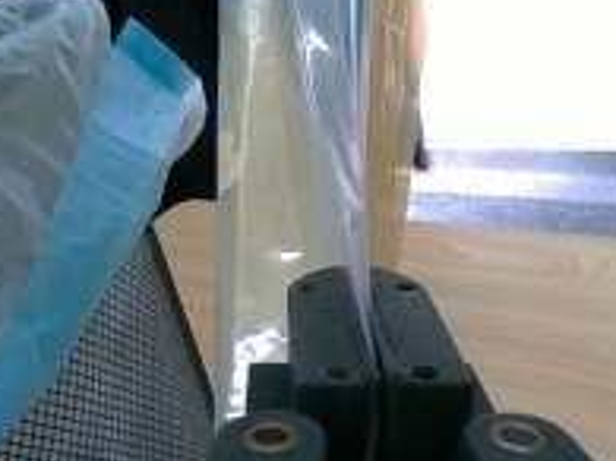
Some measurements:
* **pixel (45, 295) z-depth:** 6.9 inches
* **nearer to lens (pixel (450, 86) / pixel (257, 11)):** pixel (257, 11)
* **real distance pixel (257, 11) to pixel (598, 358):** 13.5 inches
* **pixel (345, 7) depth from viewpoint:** 4.8 inches
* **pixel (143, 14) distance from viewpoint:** 59.7 inches
